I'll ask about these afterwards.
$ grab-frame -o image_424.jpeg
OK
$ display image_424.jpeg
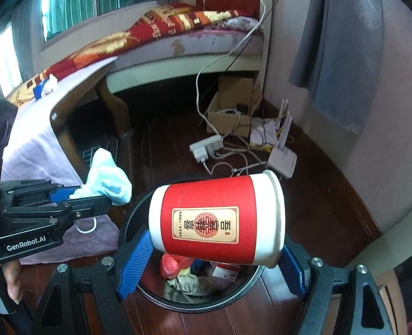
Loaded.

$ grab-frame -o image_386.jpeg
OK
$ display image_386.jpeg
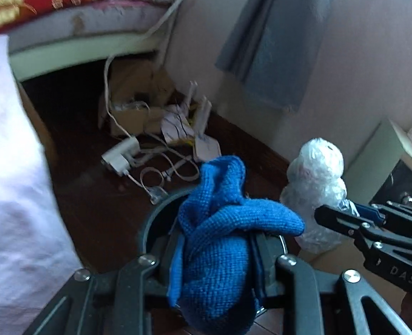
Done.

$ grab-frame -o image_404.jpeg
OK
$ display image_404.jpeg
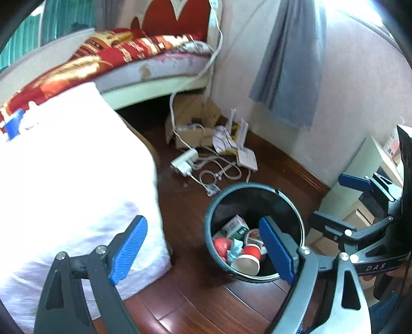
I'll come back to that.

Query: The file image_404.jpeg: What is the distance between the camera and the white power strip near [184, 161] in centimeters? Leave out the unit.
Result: 69.0
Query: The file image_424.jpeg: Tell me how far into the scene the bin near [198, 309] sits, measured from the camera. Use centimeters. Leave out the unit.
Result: 16.4
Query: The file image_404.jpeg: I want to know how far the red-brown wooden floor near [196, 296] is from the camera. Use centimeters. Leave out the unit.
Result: 37.8
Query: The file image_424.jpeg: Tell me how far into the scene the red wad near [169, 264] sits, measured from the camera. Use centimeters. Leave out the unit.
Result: 33.3
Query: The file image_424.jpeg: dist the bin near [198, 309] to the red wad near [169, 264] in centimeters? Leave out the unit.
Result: 18.5
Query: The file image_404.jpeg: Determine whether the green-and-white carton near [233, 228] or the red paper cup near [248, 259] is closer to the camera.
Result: red paper cup
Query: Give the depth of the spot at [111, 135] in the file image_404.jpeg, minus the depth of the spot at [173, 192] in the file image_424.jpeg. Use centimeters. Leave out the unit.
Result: 3.8
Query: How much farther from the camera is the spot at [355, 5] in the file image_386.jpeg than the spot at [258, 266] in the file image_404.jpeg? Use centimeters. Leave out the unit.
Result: 11.4
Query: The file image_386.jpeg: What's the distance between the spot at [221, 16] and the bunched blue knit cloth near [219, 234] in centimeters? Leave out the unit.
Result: 86.8
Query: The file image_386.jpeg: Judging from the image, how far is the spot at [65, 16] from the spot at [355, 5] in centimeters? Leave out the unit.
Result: 88.7
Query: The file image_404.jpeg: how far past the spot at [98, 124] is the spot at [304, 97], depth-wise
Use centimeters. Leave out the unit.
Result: 26.4
